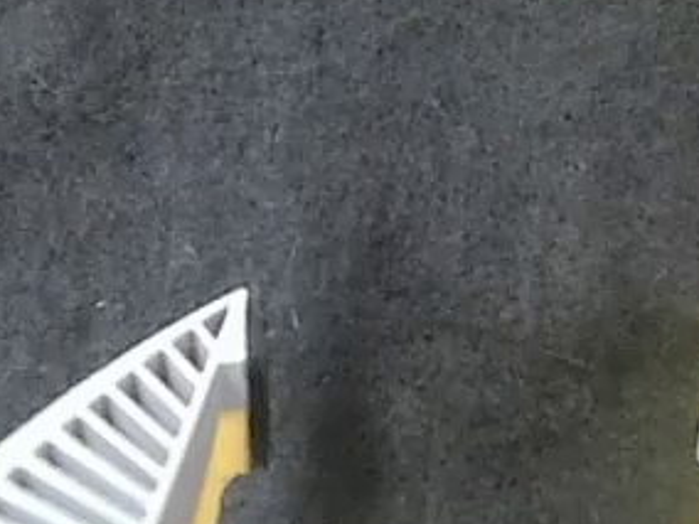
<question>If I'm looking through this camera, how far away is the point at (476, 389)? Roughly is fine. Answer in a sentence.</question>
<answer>From the viewpoint of this photo, the point at (476, 389) is 0.13 metres away.</answer>
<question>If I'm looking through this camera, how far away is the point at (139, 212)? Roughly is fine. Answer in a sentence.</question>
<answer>From the viewpoint of this photo, the point at (139, 212) is 0.14 metres away.</answer>
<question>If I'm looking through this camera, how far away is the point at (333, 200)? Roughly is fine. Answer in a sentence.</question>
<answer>From the viewpoint of this photo, the point at (333, 200) is 0.14 metres away.</answer>
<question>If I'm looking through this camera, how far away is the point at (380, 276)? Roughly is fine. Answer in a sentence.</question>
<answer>From the viewpoint of this photo, the point at (380, 276) is 0.14 metres away.</answer>
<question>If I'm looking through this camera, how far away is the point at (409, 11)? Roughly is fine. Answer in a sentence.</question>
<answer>From the viewpoint of this photo, the point at (409, 11) is 0.14 metres away.</answer>
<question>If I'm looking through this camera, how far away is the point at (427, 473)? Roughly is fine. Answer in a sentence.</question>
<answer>From the viewpoint of this photo, the point at (427, 473) is 0.14 metres away.</answer>
